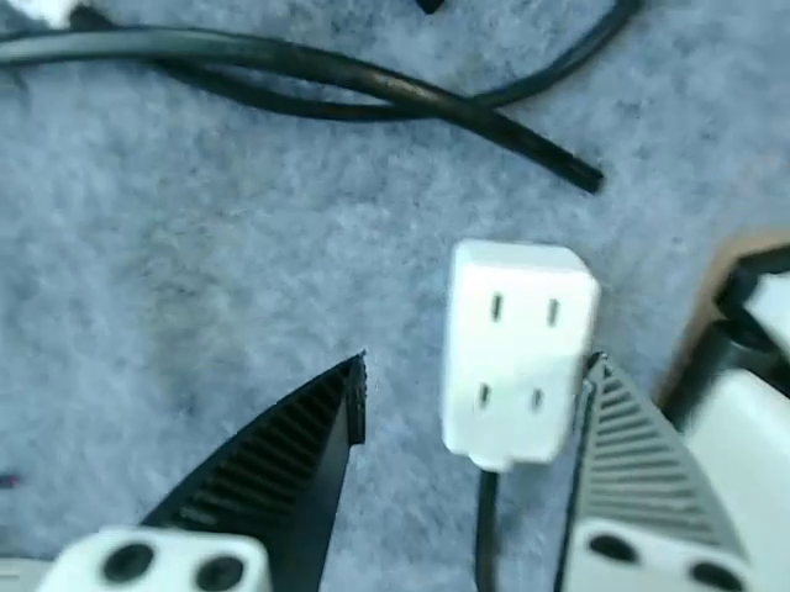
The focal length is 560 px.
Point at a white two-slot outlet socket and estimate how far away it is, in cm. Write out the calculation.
Pixel: (519, 353)
Edges: (444, 352), (579, 363)
Span in pixels = √((579 − 444)² + (363 − 352)²) = 135 px
True span ≈ 2.8 cm
Depth = focal length × true span ÷ span in pixels = 560 × 2.8 ÷ 135 = 11.6 cm
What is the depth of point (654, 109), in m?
0.12
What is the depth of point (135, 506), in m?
0.17
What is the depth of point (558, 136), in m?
0.12
